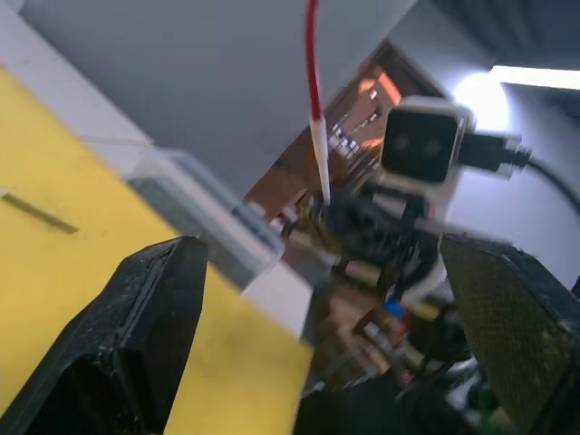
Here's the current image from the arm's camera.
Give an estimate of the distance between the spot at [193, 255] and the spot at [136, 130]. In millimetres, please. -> 672 mm
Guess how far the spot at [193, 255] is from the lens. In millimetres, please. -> 87 mm
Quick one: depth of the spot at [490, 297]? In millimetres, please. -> 77 mm
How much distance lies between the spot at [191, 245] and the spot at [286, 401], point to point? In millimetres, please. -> 277 mm
